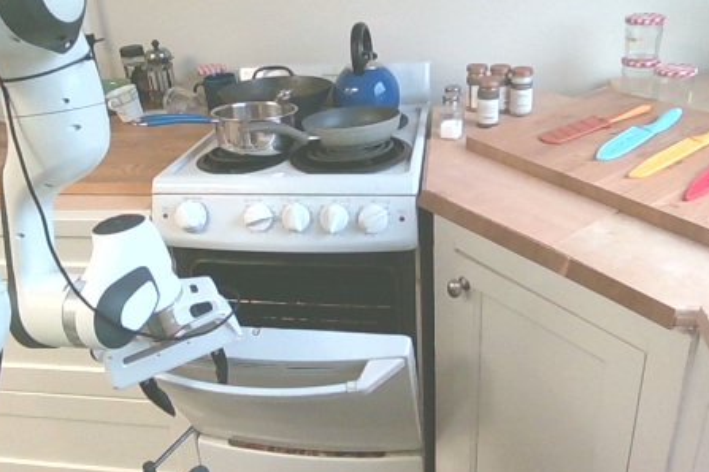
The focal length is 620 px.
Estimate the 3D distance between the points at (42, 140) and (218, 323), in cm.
38.5
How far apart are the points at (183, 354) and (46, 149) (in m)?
0.386
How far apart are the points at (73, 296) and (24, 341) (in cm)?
10.3
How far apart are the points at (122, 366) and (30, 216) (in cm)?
26.7
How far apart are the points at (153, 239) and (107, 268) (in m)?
0.074
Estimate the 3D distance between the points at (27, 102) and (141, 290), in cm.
26.5
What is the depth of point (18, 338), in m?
0.783
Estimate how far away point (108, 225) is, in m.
0.815
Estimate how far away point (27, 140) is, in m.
0.688
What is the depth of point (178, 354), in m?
0.915
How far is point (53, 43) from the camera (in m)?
0.618
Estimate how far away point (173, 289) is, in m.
0.864
